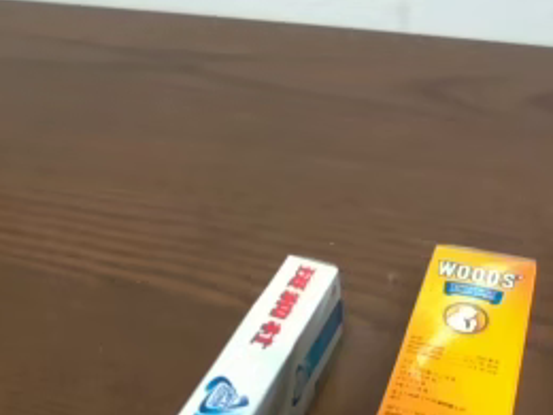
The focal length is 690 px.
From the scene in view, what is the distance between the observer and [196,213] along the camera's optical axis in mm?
399

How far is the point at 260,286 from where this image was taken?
35.0cm

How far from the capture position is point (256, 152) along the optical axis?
0.451m

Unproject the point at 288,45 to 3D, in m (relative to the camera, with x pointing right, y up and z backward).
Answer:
(0.010, 0.134, -0.580)

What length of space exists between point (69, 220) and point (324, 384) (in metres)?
0.184

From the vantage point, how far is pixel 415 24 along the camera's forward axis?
1.922ft

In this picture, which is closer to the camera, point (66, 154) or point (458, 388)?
point (458, 388)

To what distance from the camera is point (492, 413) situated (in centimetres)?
21.4

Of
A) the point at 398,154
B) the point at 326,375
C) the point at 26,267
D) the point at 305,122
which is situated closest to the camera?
the point at 326,375

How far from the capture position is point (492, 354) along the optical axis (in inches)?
9.21

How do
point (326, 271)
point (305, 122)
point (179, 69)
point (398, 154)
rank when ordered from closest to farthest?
point (326, 271) < point (398, 154) < point (305, 122) < point (179, 69)

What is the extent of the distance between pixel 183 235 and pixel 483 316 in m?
0.187

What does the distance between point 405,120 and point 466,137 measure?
0.146ft

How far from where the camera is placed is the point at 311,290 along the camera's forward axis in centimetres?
27.2

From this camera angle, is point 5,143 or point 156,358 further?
point 5,143

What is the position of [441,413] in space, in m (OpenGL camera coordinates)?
(0.052, -0.066, -0.216)

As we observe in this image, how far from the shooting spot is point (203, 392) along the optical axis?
233 mm

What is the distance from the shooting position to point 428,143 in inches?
18.00

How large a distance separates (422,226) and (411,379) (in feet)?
0.555

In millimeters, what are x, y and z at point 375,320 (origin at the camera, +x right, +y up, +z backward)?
(48, -54, -330)

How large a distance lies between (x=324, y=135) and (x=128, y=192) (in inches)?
5.36

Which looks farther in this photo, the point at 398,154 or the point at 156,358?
the point at 398,154

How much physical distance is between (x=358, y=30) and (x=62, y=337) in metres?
0.390
